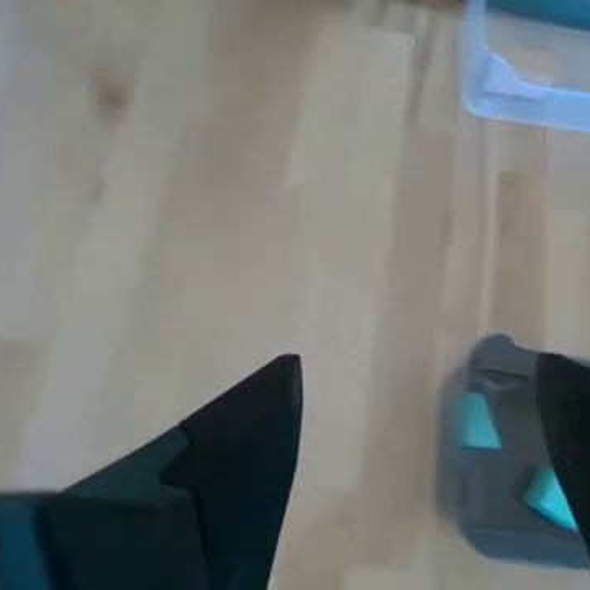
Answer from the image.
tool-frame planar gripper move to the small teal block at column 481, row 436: Right by 2.7 in, down by 6.7 in.
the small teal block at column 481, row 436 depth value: 14.7 in.
